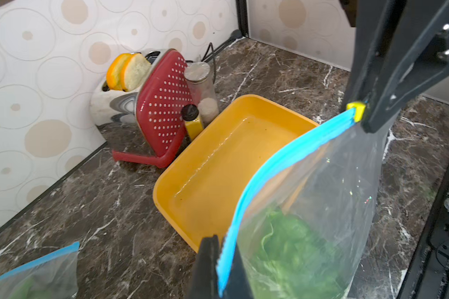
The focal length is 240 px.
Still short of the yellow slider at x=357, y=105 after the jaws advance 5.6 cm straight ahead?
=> Yes.
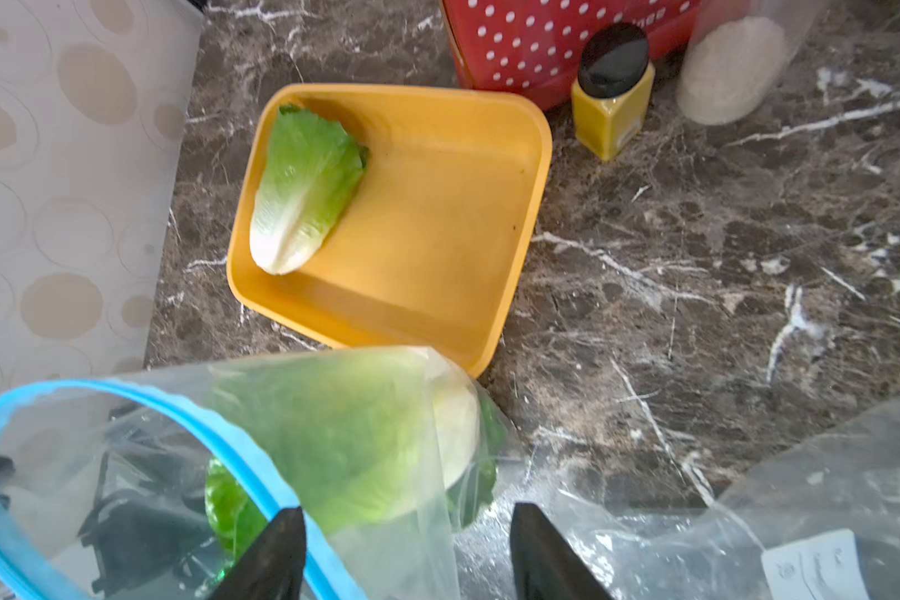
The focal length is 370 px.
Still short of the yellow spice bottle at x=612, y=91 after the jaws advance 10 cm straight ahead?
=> Yes.
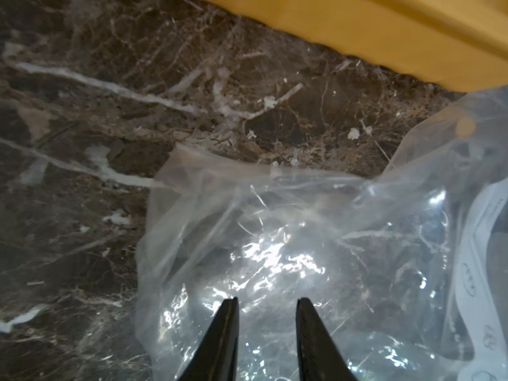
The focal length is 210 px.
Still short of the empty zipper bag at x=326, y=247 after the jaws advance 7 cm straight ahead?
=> No.
